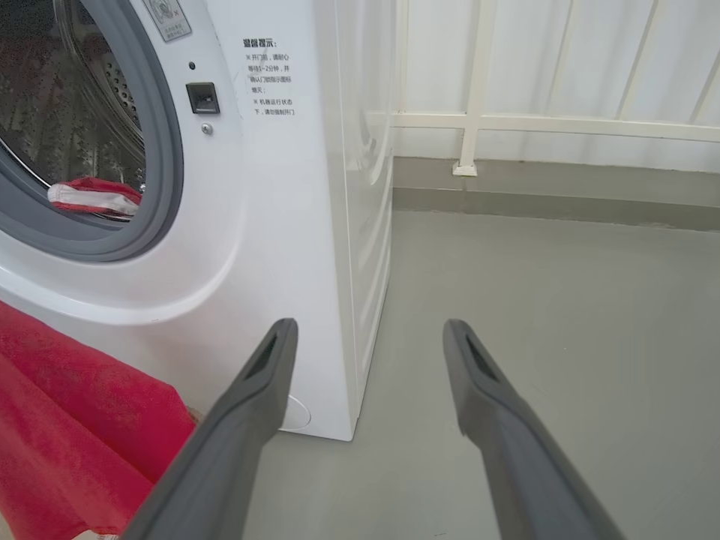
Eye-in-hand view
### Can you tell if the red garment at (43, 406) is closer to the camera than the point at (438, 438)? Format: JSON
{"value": true}

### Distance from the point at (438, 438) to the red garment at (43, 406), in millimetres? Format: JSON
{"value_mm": 497}

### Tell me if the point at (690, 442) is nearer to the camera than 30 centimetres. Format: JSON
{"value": false}

